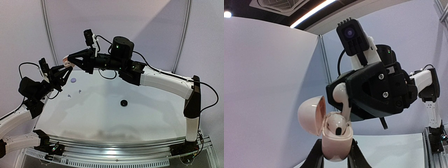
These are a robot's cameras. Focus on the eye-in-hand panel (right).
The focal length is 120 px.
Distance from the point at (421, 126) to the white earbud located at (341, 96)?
91.9 cm.
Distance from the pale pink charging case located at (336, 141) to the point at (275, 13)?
279.7 cm.
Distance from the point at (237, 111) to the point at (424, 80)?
78.8 cm.
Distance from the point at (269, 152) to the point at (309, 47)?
80.7 cm.
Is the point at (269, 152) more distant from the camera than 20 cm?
Yep.
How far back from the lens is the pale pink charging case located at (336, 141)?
6.6 cm.
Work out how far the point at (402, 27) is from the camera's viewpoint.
68.5 cm.
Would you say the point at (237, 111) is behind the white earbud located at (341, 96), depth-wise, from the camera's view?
Yep.
